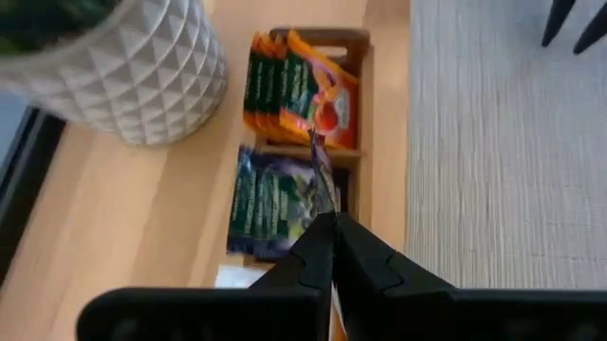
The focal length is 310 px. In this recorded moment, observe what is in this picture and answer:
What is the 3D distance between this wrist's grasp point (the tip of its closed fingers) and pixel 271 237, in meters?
0.088

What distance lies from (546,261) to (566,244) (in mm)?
21

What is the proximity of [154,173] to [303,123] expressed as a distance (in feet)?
0.461

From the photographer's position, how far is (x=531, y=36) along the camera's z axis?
0.269 metres

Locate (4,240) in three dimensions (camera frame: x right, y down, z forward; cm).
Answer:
(-23.3, 5.1, 23.5)

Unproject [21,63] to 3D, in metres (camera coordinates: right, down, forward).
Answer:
(-0.128, -0.050, 0.137)

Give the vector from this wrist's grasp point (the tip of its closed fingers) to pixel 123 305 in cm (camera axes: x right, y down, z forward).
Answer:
(-3.1, -0.4, -7.4)

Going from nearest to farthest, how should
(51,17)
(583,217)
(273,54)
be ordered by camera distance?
(51,17) < (273,54) < (583,217)

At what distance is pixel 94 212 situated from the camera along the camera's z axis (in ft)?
0.808

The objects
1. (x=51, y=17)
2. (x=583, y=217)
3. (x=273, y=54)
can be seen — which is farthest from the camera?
(x=583, y=217)

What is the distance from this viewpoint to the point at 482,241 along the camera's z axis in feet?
0.766

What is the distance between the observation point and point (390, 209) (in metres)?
0.240

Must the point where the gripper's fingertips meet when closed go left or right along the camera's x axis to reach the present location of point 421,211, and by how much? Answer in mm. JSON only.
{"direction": "right", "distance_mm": 80}

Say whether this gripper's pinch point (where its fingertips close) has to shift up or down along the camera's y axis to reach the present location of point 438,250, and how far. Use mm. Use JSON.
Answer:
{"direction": "down", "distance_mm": 39}

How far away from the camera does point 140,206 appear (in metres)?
0.247

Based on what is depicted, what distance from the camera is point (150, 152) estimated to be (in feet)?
0.841

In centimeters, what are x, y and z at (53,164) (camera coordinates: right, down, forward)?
(-21.3, -0.9, 25.6)

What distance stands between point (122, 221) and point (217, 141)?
0.323ft

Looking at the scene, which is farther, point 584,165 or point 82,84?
point 584,165

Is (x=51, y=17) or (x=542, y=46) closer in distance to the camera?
(x=51, y=17)

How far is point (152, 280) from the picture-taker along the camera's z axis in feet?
0.767

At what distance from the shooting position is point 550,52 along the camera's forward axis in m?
0.265

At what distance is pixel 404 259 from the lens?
7.1cm

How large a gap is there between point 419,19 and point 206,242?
268 mm

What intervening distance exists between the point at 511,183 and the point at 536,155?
0.032 m

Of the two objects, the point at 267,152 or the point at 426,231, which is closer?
the point at 267,152

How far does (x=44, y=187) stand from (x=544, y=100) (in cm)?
42.5
